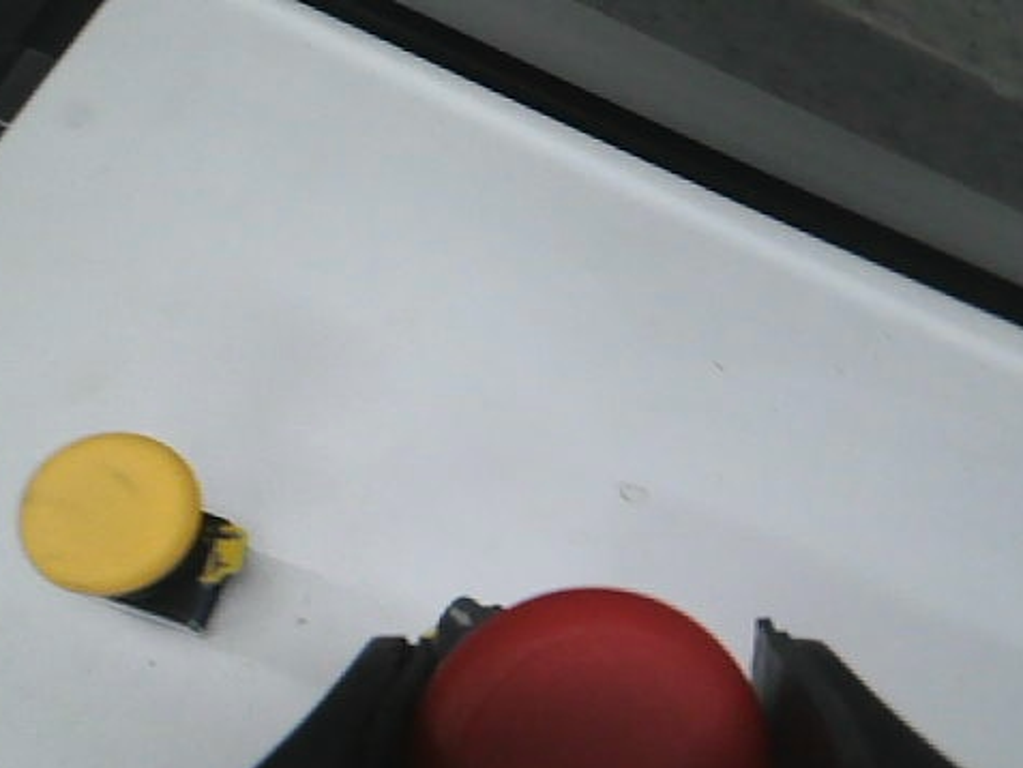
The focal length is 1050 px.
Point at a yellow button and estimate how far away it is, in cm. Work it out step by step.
Pixel: (110, 515)
Endpoints: (110, 434), (110, 595)
Span in the image = 595 − 434 = 161 px
Real span ≈ 3.6 cm
Depth = focal length × real span ÷ span in the image = 1050 × 3.6 ÷ 161 = 23.5 cm
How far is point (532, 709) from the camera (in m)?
0.105
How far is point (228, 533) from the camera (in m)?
0.273
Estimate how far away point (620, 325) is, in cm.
35.2
